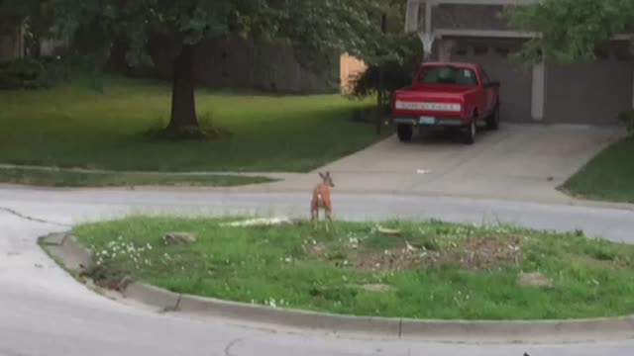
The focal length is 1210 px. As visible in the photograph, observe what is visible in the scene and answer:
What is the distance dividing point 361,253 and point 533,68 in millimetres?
22283

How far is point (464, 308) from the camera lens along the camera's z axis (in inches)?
382

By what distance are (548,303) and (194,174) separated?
15.4 metres

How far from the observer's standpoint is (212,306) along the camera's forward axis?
392 inches

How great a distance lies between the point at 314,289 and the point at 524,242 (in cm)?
316

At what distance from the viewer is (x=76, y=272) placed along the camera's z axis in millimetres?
12109

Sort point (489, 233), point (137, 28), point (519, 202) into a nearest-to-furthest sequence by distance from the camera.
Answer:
point (489, 233)
point (519, 202)
point (137, 28)

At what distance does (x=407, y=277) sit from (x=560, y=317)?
65.0 inches

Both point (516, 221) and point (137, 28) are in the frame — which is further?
point (137, 28)

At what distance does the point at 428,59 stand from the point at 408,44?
71.7 inches

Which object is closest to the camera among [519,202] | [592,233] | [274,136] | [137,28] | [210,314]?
[210,314]

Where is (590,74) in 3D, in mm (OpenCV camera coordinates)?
(7554, -2855, 33438)

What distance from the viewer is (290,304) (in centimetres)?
986

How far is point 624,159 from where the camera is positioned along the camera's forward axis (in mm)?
26719

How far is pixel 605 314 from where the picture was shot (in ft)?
31.8

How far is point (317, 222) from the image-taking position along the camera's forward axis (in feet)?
44.9

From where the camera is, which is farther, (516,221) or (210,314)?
(516,221)

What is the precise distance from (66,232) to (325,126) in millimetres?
19937

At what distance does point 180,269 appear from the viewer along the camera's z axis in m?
11.2

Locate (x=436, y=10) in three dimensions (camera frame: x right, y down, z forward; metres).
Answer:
(3.29, -4.63, 33.44)

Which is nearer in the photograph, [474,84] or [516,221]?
[516,221]

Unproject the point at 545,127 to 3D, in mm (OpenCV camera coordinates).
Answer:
(6303, -1408, 33469)

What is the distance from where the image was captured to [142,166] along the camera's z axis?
85.5ft
